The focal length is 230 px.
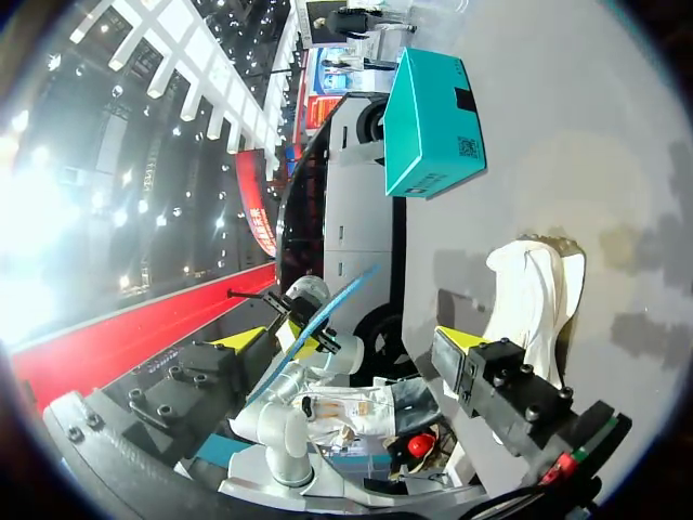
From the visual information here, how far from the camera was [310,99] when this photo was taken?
21.695ft

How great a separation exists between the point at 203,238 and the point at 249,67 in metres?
6.328

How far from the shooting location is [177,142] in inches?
168.78

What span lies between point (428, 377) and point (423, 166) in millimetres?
637

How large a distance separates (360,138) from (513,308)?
9.205 feet

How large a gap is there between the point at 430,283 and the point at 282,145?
7.710 meters

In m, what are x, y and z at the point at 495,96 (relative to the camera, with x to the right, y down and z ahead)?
(0.269, -0.281, 0.287)

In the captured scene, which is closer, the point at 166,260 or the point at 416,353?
the point at 416,353

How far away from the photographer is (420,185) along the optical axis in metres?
0.558

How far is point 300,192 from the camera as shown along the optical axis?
8.786 feet

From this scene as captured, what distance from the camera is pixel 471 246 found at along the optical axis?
448mm

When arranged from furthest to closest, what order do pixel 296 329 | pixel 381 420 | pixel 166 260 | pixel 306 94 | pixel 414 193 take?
1. pixel 306 94
2. pixel 166 260
3. pixel 381 420
4. pixel 414 193
5. pixel 296 329

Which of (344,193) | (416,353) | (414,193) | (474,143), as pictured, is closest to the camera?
(474,143)

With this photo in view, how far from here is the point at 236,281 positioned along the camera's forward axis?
21.926ft

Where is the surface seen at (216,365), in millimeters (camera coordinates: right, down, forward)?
(-52, 45, 71)

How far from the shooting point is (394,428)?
3.649 feet

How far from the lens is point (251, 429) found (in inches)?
15.44

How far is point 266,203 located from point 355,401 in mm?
6499

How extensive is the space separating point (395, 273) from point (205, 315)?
18.265 feet

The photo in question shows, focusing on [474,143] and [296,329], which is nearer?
[296,329]

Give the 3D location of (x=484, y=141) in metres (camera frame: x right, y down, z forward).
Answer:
(0.268, -0.215, 0.360)

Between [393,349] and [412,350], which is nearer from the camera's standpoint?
[412,350]

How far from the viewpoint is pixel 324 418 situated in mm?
1183
